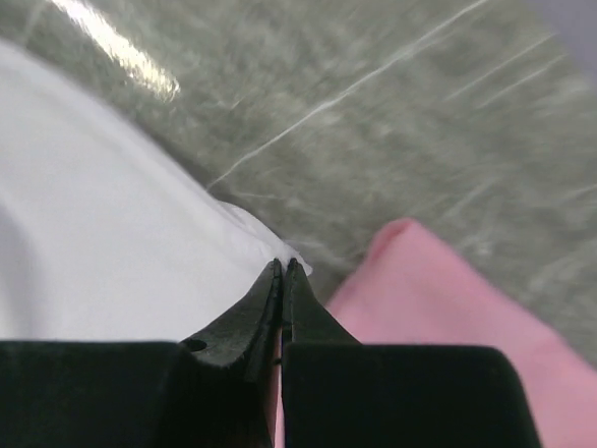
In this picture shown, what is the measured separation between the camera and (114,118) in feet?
0.780

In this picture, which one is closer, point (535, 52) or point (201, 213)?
point (201, 213)

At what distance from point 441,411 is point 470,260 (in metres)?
0.295

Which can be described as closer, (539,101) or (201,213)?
(201,213)

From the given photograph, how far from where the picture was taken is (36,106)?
226mm

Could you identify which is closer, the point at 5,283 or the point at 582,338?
the point at 5,283

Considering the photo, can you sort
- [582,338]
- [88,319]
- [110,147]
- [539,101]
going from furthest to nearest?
1. [582,338]
2. [539,101]
3. [88,319]
4. [110,147]

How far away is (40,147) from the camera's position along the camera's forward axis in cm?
23.0

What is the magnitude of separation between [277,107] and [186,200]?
8.2 cm

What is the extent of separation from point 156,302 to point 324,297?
0.115 meters

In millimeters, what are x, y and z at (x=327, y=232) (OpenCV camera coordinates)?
(20, 6, 277)

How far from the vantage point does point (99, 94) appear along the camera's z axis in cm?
23.7

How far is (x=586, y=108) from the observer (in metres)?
0.292

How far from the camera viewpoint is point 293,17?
247 millimetres

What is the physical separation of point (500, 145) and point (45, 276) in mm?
319

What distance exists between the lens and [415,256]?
0.267m

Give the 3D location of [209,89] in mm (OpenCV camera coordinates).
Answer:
(-55, -83, 247)

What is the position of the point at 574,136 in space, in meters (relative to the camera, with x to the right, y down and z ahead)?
(0.206, -0.065, 0.295)

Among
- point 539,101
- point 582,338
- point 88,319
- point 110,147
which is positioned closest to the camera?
point 110,147

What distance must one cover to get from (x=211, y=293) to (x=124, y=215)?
0.074 m

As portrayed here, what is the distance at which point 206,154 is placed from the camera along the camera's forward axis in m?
0.254

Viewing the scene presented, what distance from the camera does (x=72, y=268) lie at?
24.9cm

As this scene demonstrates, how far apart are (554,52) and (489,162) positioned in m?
0.089
